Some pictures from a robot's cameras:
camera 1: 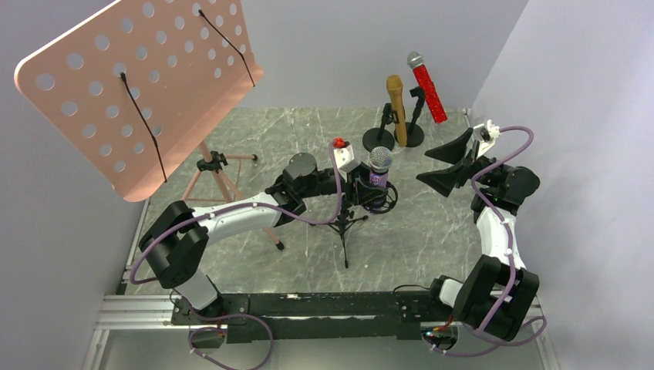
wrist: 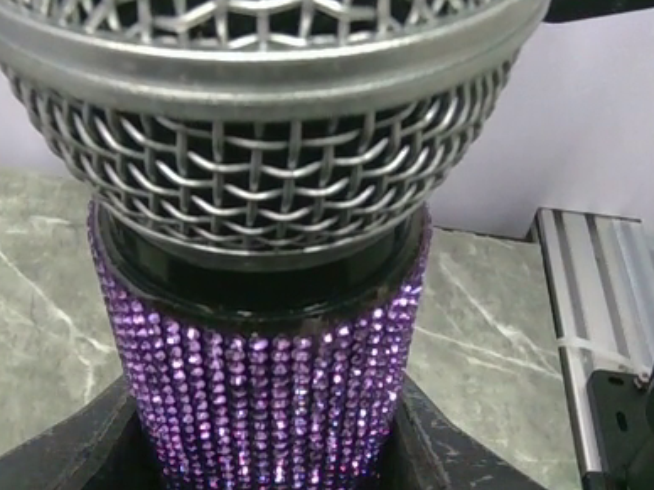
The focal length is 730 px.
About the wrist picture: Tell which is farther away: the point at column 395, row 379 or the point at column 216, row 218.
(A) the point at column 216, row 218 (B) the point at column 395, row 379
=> (B) the point at column 395, row 379
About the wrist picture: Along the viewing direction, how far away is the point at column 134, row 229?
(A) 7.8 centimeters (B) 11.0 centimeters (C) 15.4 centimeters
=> (A) 7.8 centimeters
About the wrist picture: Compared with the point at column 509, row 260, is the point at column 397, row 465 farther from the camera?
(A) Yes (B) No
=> (B) No
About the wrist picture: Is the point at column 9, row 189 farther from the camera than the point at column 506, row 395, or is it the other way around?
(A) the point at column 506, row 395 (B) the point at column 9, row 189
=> (B) the point at column 9, row 189
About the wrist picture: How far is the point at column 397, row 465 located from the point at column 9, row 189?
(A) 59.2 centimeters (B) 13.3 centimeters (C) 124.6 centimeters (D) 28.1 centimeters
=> (A) 59.2 centimeters
